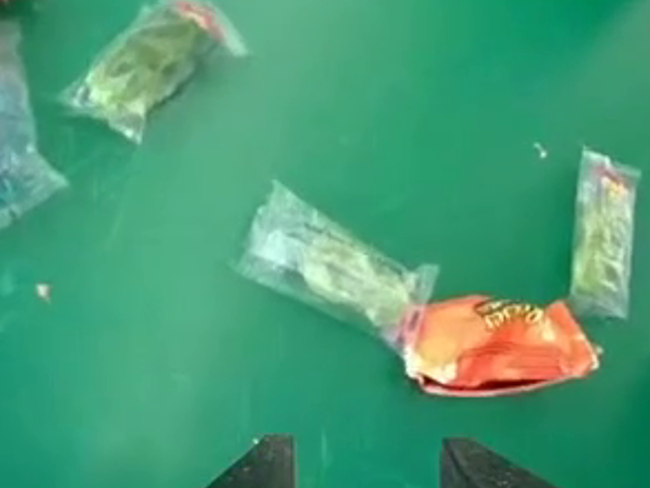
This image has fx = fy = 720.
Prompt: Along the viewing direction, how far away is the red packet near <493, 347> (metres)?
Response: 0.281 m

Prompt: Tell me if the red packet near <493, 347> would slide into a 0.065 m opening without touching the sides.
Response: yes

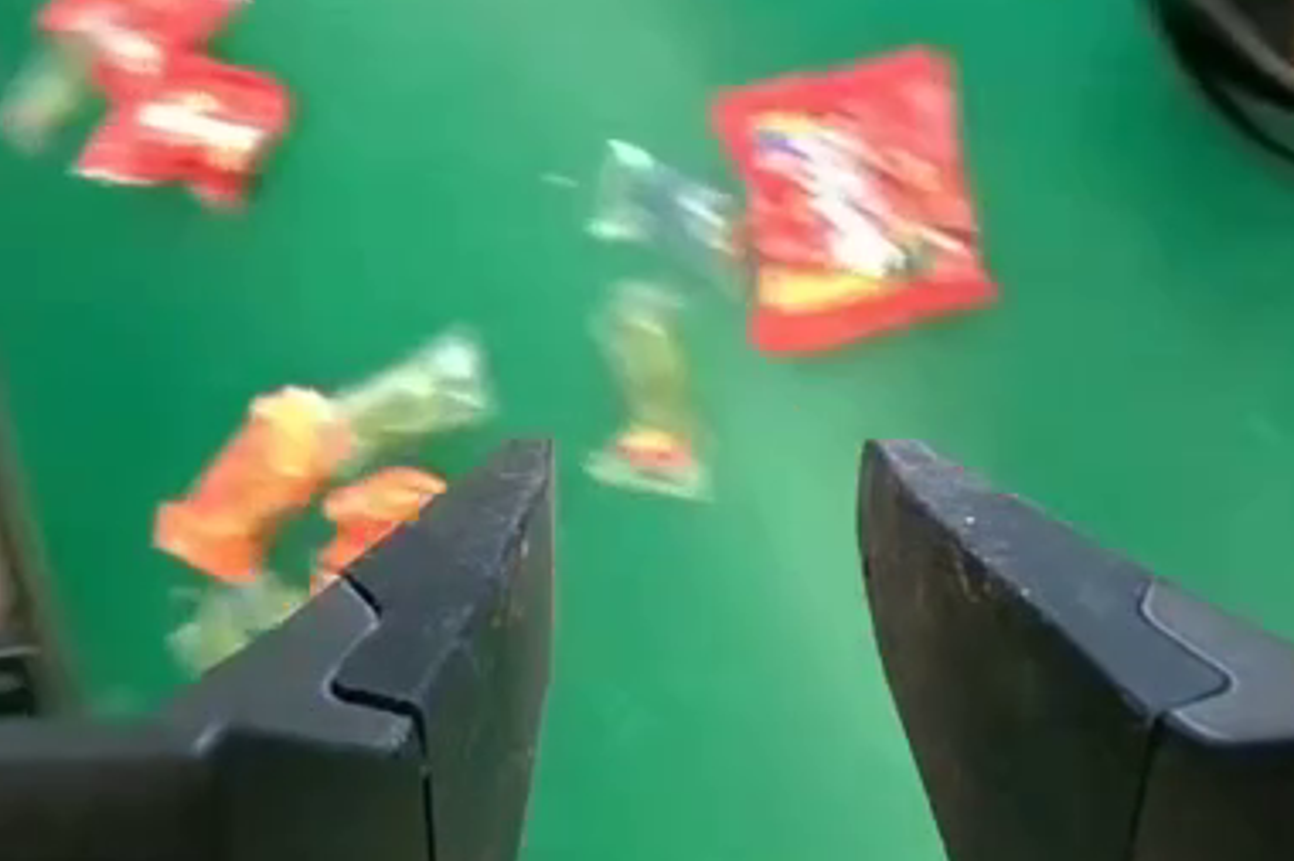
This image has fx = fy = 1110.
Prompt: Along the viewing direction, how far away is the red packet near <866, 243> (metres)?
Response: 0.363 m

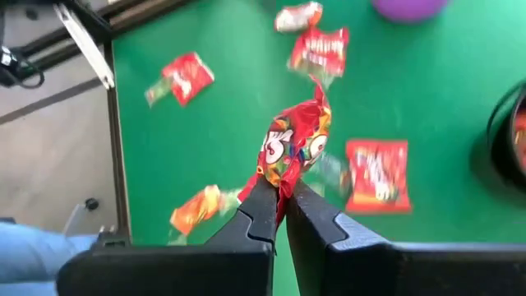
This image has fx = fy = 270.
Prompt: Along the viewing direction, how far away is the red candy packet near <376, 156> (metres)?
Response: 0.352 m

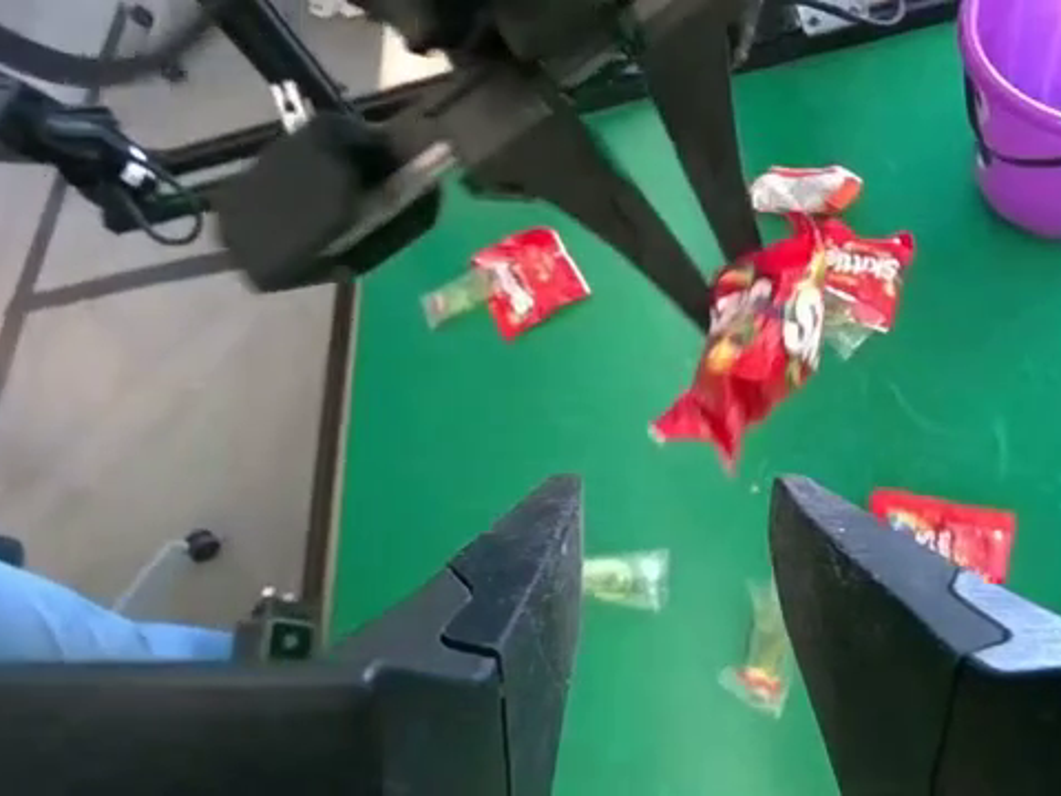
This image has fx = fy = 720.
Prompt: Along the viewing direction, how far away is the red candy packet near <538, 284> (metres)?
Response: 0.546 m

